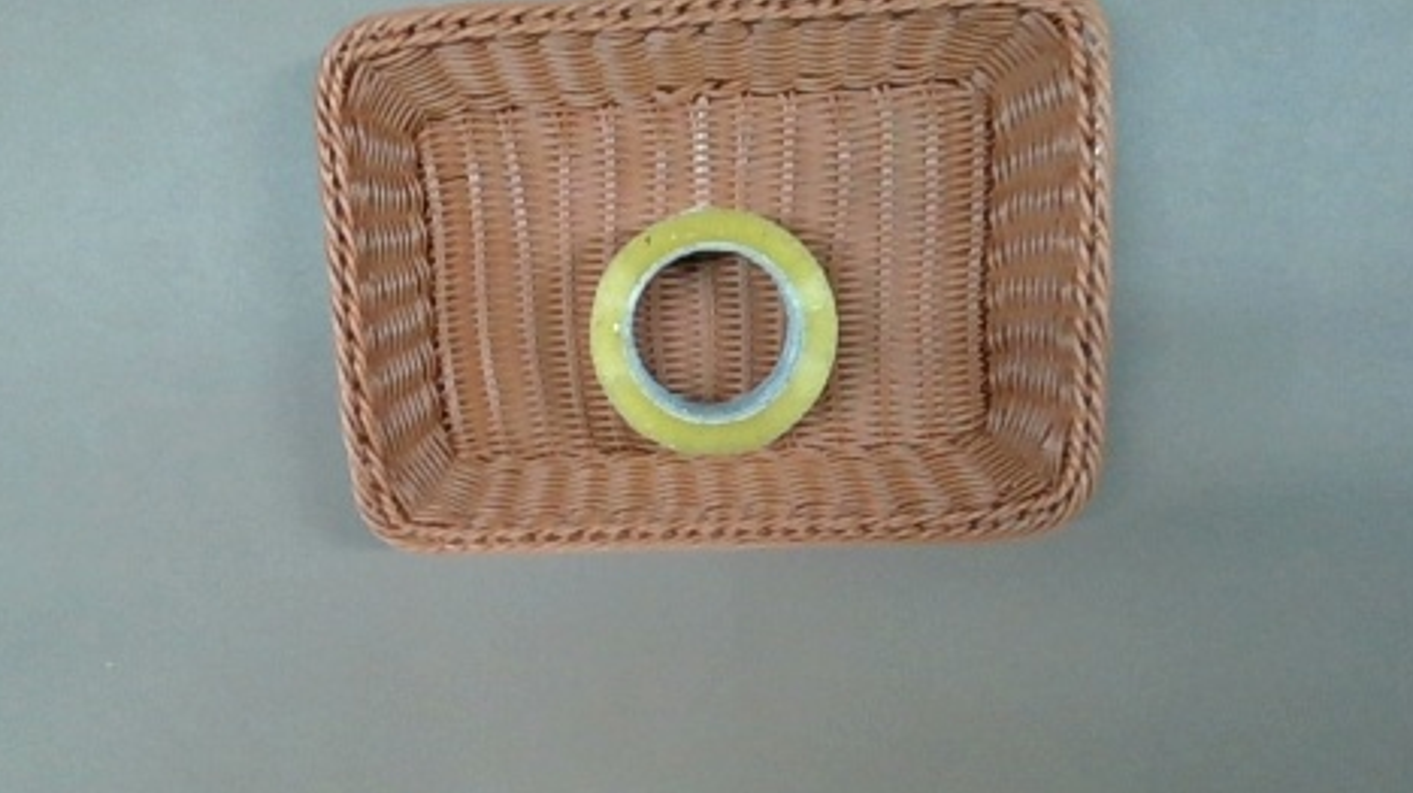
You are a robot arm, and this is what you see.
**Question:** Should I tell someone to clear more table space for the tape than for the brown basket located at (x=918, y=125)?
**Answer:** no

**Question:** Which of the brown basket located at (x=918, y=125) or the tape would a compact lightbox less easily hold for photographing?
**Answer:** the brown basket

